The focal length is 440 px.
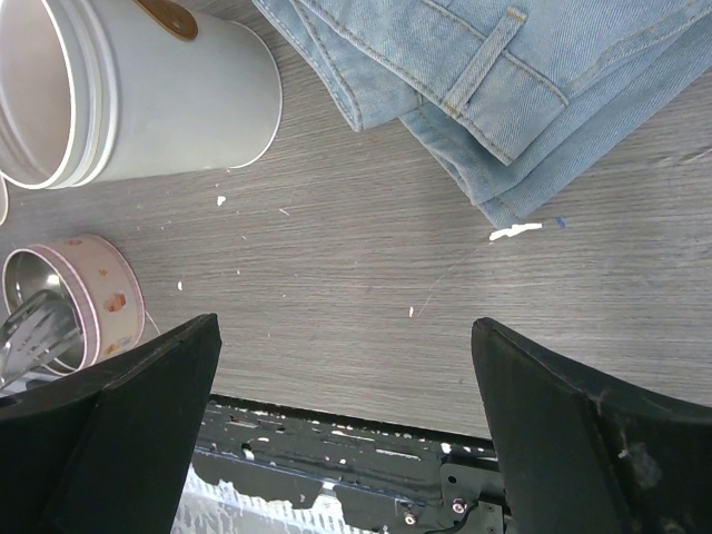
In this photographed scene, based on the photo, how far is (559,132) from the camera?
222 mm

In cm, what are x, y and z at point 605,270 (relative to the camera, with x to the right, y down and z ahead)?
(14.6, -0.1, 24.8)

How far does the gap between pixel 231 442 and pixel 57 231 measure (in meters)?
0.31

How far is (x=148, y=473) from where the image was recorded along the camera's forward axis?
0.10 meters

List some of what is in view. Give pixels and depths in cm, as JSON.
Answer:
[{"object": "round tin", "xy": [106, 295], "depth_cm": 42.1}]

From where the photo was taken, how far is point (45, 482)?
0.215 feet

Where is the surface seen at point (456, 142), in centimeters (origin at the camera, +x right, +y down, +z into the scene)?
(5.9, -7.1, 24.1)

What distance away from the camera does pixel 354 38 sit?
247mm

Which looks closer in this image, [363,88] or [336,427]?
[363,88]

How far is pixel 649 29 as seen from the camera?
18.7 centimetres

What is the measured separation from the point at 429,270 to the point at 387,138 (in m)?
0.09

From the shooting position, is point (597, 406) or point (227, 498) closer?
point (597, 406)

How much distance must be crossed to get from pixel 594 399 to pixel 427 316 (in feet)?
0.76

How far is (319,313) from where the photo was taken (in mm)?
352

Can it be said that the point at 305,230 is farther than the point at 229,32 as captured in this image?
Yes

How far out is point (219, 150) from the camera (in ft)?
0.95

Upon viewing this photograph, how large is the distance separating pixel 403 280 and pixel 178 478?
8.53 inches

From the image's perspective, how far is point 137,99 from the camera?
214mm
